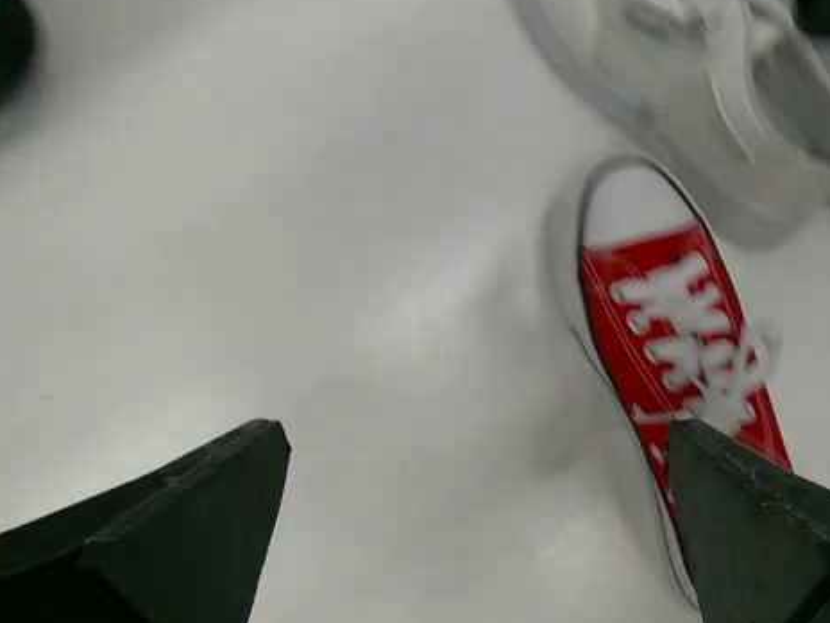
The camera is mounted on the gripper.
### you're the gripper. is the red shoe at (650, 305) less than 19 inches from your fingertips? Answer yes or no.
yes

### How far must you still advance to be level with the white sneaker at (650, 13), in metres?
0.271

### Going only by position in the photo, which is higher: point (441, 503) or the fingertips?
the fingertips

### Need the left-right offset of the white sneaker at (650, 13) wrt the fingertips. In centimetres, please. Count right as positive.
+8.1

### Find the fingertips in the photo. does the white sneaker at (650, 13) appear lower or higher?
higher

